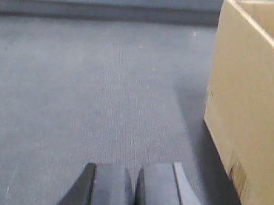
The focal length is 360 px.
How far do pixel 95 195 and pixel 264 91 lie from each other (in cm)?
31.1

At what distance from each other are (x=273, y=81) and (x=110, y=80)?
1.294 feet

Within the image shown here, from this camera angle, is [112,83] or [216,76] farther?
[112,83]

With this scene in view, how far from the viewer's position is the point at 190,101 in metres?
0.653

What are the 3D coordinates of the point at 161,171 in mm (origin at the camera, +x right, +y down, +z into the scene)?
(6, 18, 98)

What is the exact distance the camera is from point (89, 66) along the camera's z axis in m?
0.743

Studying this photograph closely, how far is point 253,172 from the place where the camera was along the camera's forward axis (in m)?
0.400

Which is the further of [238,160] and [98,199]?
[238,160]

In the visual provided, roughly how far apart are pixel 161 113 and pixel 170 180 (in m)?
0.522

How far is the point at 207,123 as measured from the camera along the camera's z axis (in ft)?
1.924

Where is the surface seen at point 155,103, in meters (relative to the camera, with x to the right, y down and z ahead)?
(0.033, 0.001, 0.641)

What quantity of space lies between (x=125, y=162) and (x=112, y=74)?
265mm

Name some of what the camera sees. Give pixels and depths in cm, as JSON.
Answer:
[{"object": "conveyor", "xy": [62, 113], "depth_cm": 59.2}]

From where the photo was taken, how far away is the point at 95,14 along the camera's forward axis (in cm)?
98.8

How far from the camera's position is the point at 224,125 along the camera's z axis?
0.494 m

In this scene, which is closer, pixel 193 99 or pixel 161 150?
pixel 161 150

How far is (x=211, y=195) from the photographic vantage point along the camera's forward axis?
459mm

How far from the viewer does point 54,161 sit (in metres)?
0.490
